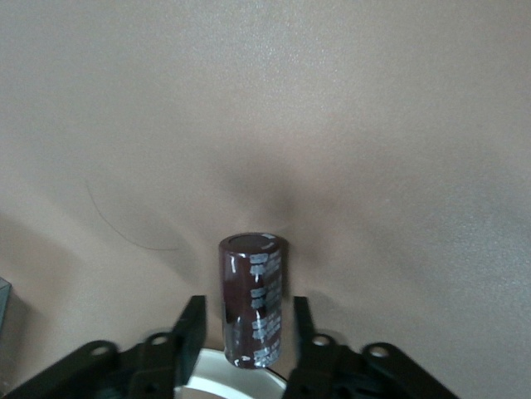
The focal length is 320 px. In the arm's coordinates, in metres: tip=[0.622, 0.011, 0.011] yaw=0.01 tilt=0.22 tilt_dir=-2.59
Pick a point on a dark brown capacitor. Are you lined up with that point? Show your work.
Dark brown capacitor: pixel (254, 291)
Where the gripper would land: (247, 324)
Error right in the image ≈ 0.007 m
Error up in the image ≈ 0.025 m
Image right, in the arm's axes = (cos(yaw), sin(yaw)) = (cos(0.01), sin(0.01)) = (1.000, 0.010)
Image up, in the arm's axes = (-sin(yaw), cos(yaw)) = (-0.010, 1.000)
Move = error right · image right + error up · image up = 0.007 · (1.000, 0.010) + 0.025 · (-0.010, 1.000) = (0.007, 0.025) m
New position = tip + move = (0.622, 0.011) + (0.007, 0.025) = (0.629, 0.036) m
Length of the move = √(0.007² + 0.025²) = 0.026 m
Lined up (within 0.02 m)? 0.026 ≥ 0.02, so no
